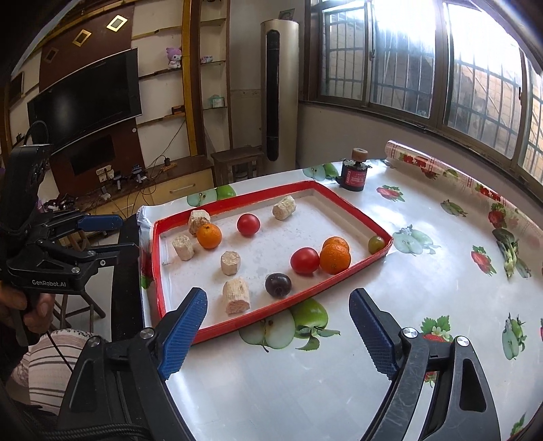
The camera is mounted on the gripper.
The spot at pixel (377, 115) is at a depth of 127 centimeters.
The spot at pixel (330, 361) has a depth from the camera of 17 centimeters.
In the real scene, the spot at pixel (377, 115) and the spot at pixel (251, 138) are separated by 137 centimeters, point to point.
Measured point to point, the spot at pixel (330, 361) and the spot at pixel (166, 253) are 25 centimeters apart.
Looking through the camera, the spot at pixel (129, 229) is about 31 centimeters away.
Along the camera's viewing axis, the spot at pixel (146, 288) is 20 centimeters out.
